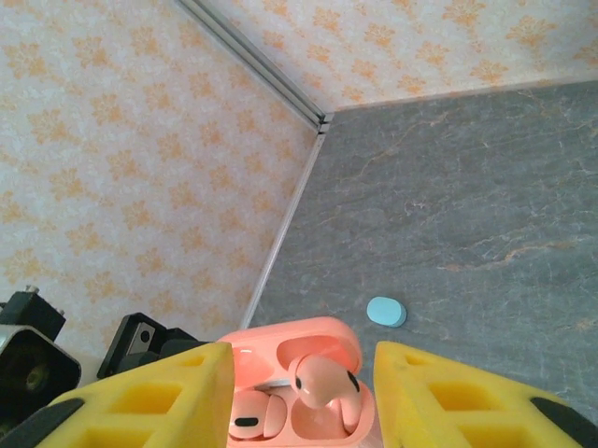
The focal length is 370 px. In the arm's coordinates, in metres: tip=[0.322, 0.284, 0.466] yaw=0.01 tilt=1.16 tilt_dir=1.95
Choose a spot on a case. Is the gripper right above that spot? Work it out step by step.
Case: at (301, 339)
Spot straight below the gripper: (577, 432)
Error right in the image ≈ -0.018 m
Error up in the image ≈ 0.012 m
Image right, in the arm's axes = (cos(yaw), sin(yaw)) = (cos(0.01), sin(0.01)) = (1.000, 0.010)
Image up, in the arm's axes = (-sin(yaw), cos(yaw)) = (-0.010, 1.000)
Move = error right * image right + error up * image up = -0.018 * (1.000, 0.010) + 0.012 * (-0.010, 1.000) = (-0.018, 0.012) m
Goal = tip + move = (0.322, 0.284) + (-0.018, 0.012) = (0.304, 0.296) m
Distance to move = sqrt((-0.018)^2 + 0.012^2) = 0.022 m
Lined up (within 0.02 m)? 0.022 >= 0.02, so no
